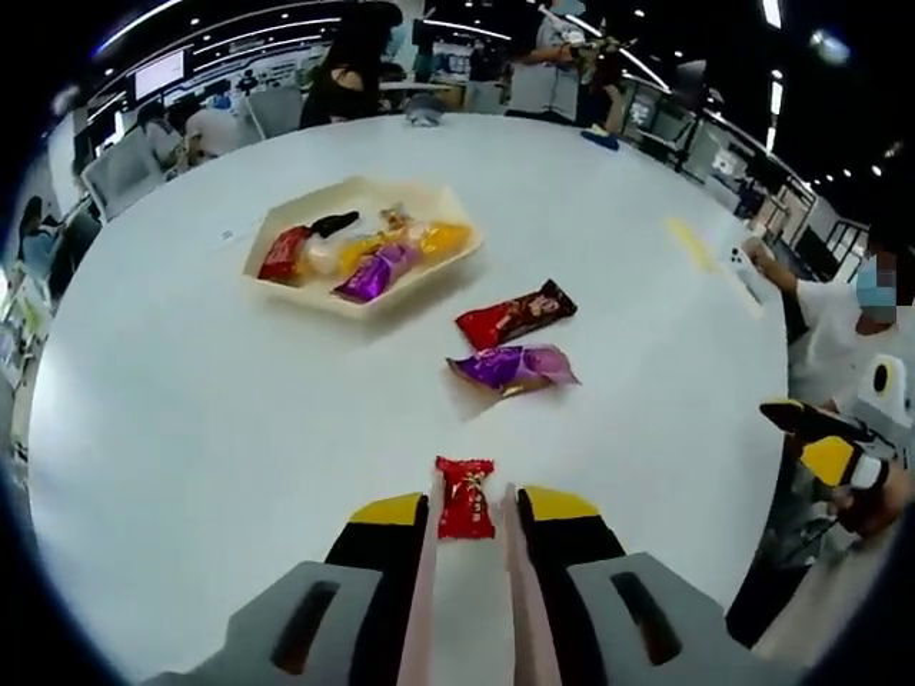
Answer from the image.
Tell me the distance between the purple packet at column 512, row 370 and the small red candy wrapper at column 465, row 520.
9.2 centimeters
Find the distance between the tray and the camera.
30.2 centimeters
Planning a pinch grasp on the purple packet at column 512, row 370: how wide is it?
3.0 centimeters
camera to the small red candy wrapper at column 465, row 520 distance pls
14.0 centimeters
